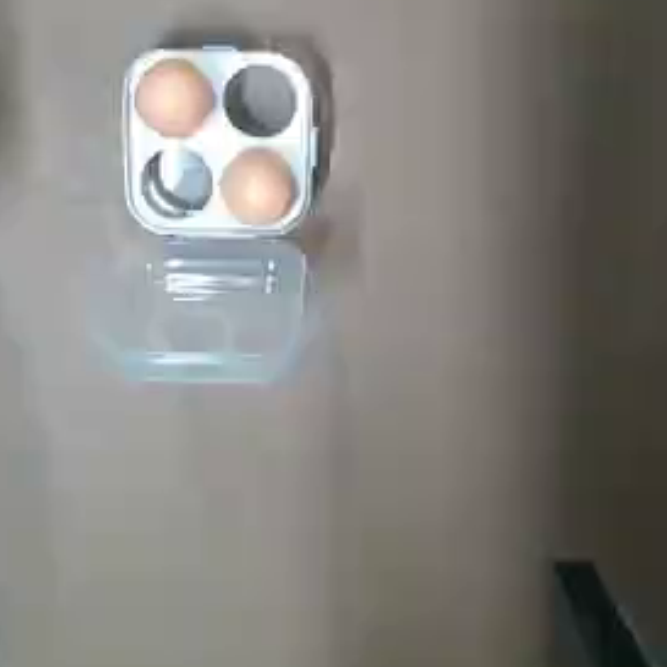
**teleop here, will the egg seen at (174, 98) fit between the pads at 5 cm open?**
Yes.

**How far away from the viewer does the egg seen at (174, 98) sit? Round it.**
50 cm.

